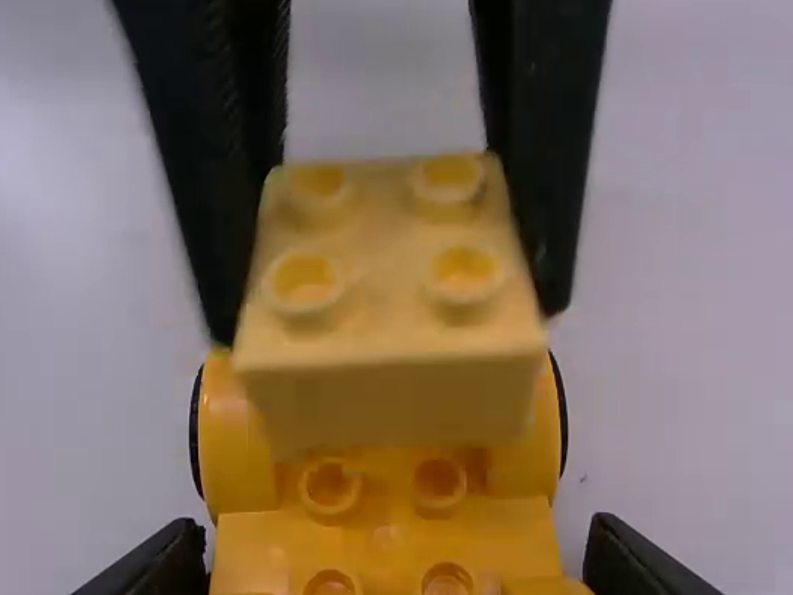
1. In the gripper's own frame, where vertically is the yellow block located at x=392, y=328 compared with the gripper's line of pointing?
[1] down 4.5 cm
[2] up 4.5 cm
[2] up 4.5 cm
